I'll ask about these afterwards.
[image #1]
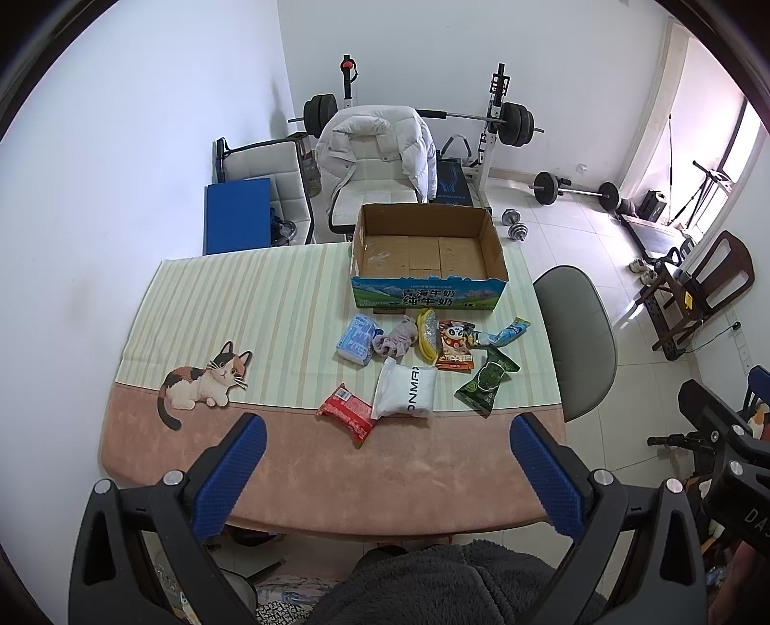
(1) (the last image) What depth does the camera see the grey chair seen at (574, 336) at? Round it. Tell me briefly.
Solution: About 58 cm.
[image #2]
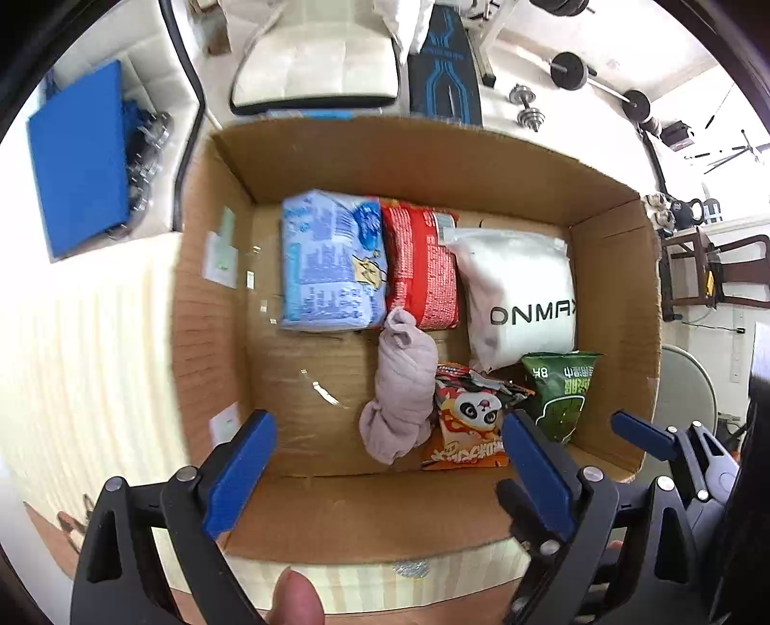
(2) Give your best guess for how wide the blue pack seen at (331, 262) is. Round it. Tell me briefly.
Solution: 8 cm, roughly.
